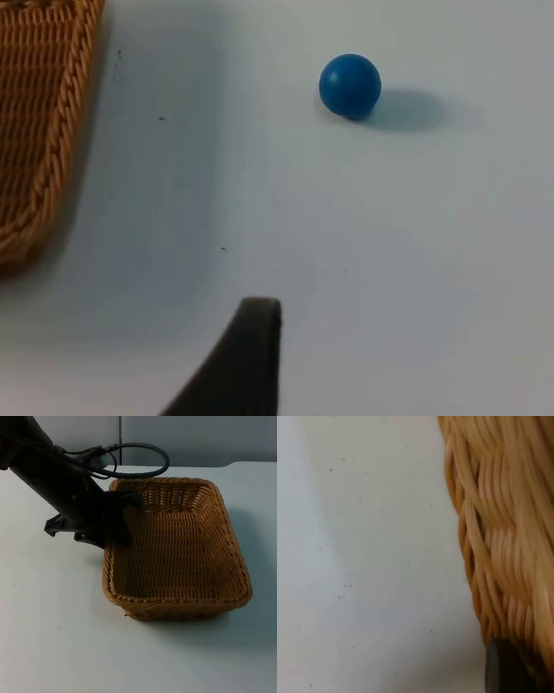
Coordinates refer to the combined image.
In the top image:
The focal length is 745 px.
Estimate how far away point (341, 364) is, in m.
0.402
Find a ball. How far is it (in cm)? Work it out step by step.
Location: (349, 85)
Edges: (337, 114), (362, 57)
Apparent size = √((362 − 337)² + (114 − 57)²) = 62 px
True size ≈ 4.2 cm
Distance = focal length × true size ÷ apparent size = 745 × 4.2 ÷ 62 = 50.5 cm
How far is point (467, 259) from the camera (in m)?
0.443
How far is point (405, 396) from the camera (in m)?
0.390
